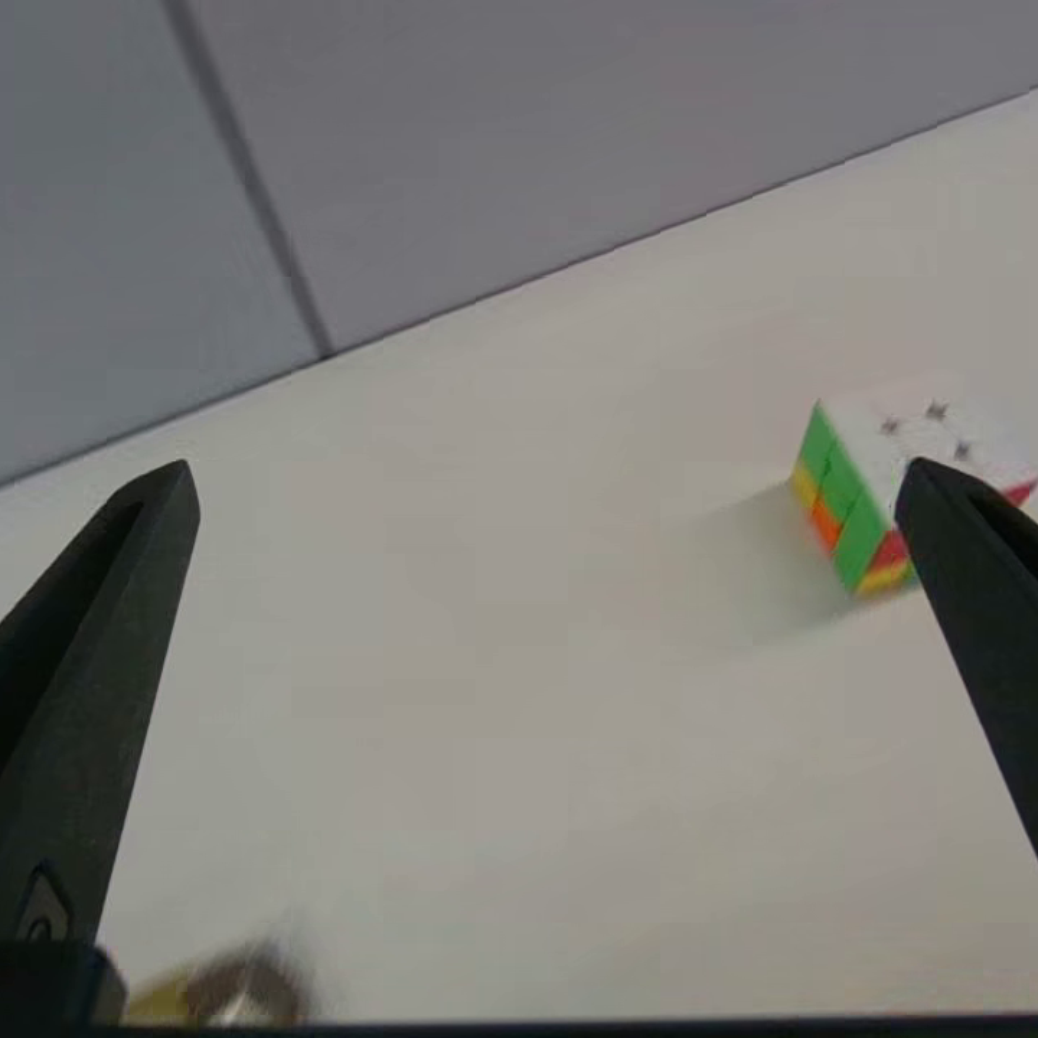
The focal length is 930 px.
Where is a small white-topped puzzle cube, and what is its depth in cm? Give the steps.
Pixel: (895, 423)
Endpoints: (813, 523), (983, 410)
Apparent size = sqrt((983 - 813)^2 + (523 - 410)^2) = 204 px
True size: about 7.0 cm
Depth = focal length * true size / apparent size = 930 * 7.0 / 204 = 31.9 cm
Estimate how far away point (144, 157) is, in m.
0.323
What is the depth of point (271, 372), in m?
0.436
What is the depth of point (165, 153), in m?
0.325
